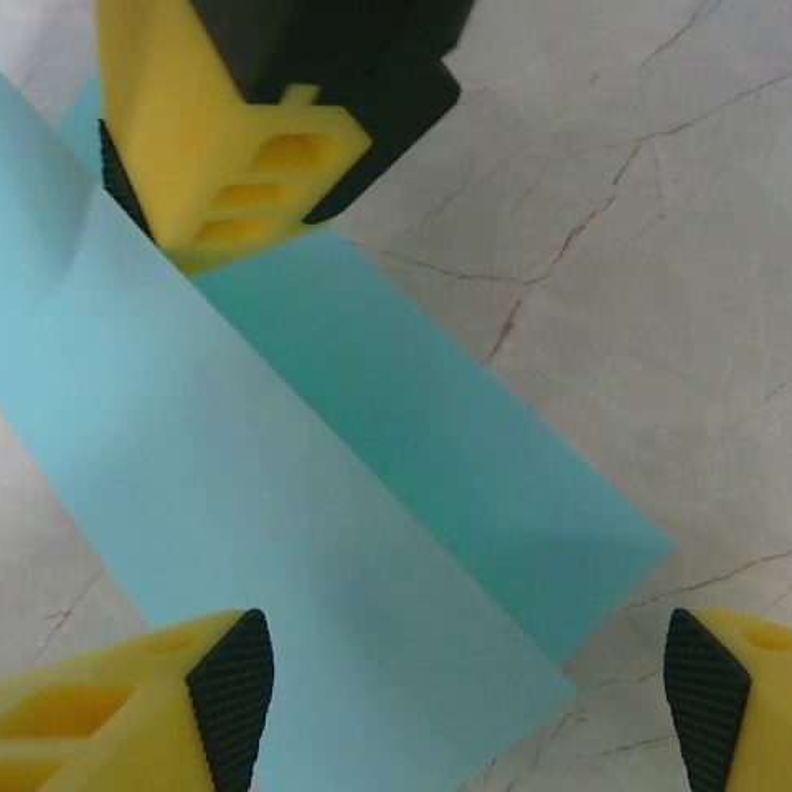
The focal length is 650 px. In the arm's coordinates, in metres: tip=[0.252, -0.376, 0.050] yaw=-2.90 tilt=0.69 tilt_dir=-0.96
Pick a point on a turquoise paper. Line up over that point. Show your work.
Turquoise paper: pixel (530, 520)
Going straight down, the gripper lands at: (513, 612)
Error right in the picture ~ 0.003 m
Error up in the picture ~ 0.018 m
Picture right, in the arm's axes = (cos(yaw), sin(yaw)) = (cos(-2.90), sin(-2.90)) = (-0.971, -0.239)
Picture up, in the arm's axes = (-sin(yaw), cos(yaw)) = (0.239, -0.971)
Move = error right * picture right + error up * picture up = 0.003 * (-0.971, -0.239) + 0.018 * (0.239, -0.971) = (0.001, -0.018) m
Goal = tip + move = (0.252, -0.376) + (0.001, -0.018) = (0.253, -0.394) m
Distance to move = sqrt(0.001**2 + (-0.018)**2) = 0.018 m
Lined up before the move (within 0.02 m)? 0.018 < 0.02, so yes
